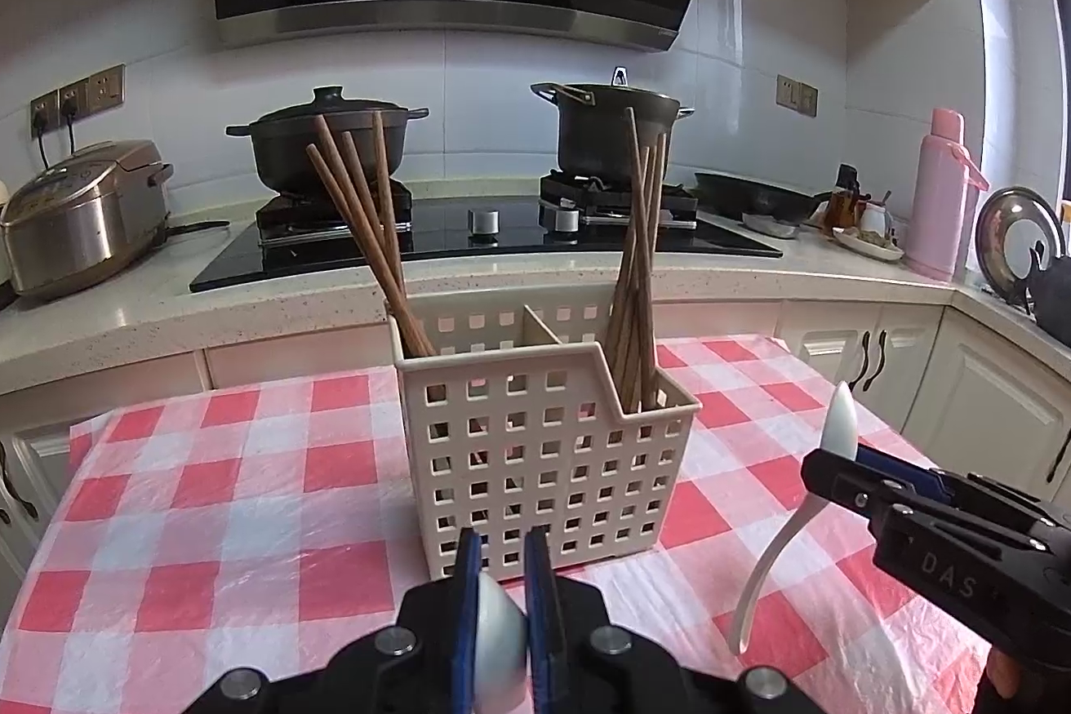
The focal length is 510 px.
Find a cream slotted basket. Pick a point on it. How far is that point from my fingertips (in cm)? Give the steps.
Where the fingertips would meet: at (502, 552), depth ≈ 13.1 cm
Cream slotted basket: at (545, 455), depth ≈ 23.4 cm
Ahead = object depth - fingertip depth = 23.4 - 13.1 = 10.3 cm
Right of the fingertips ≈ 2.0 cm
Down from the fingertips ≈ -1.9 cm
Distance = sqrt(ahead^2 + right^2 + down^2) = sqrt(10.3^2 + 2.0^2 + (-1.9)^2) = 10.7 cm
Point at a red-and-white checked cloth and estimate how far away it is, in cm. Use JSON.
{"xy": [220, 538], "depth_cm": 30.0}
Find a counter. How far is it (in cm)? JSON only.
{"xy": [97, 308], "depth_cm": 45.0}
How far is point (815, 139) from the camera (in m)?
1.103
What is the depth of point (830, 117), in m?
1.068
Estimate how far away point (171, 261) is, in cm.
61.0
